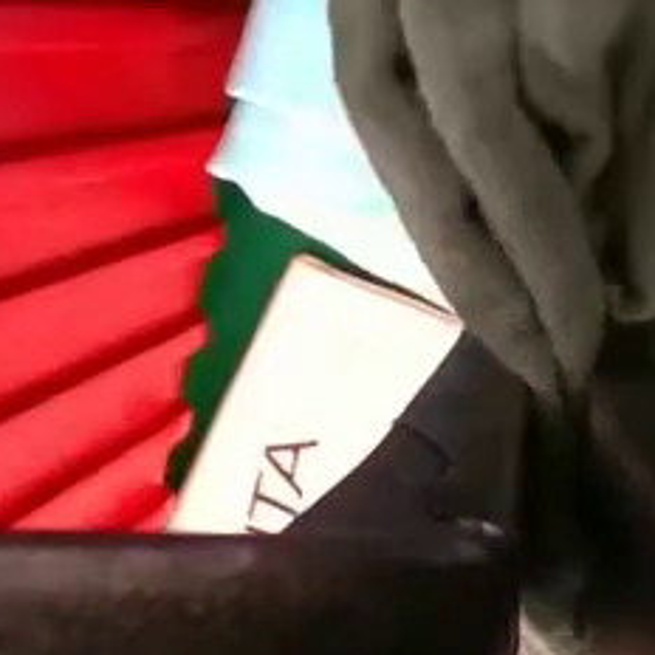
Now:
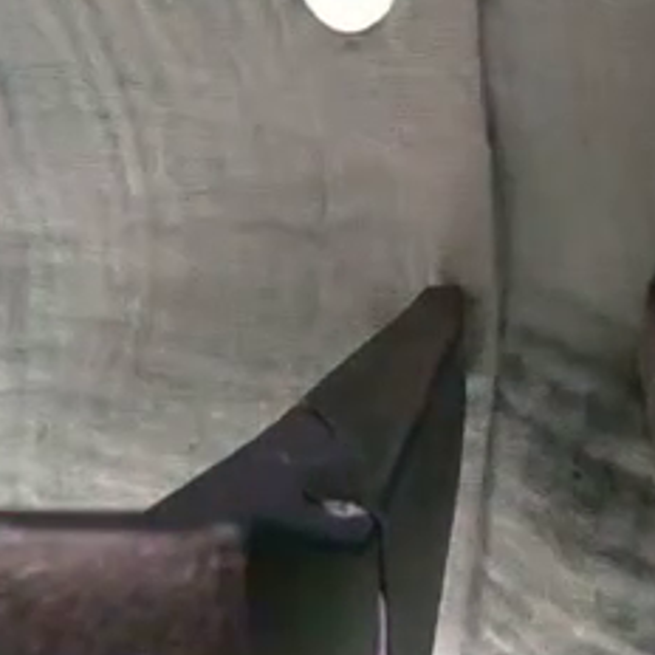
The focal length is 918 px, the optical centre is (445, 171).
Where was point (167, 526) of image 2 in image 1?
on the gripper
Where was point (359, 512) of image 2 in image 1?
on the gripper
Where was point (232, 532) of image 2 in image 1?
on the gripper
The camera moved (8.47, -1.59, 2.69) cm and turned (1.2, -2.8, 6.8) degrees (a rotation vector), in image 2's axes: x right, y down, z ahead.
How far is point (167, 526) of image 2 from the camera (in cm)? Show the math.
Match in image 1: it moves with the camera, so can't triangulate
Estimated depth ≈ 3.5 cm
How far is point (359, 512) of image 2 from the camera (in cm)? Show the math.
Match in image 1: it moves with the camera, so can't triangulate
Estimated depth ≈ 5.7 cm
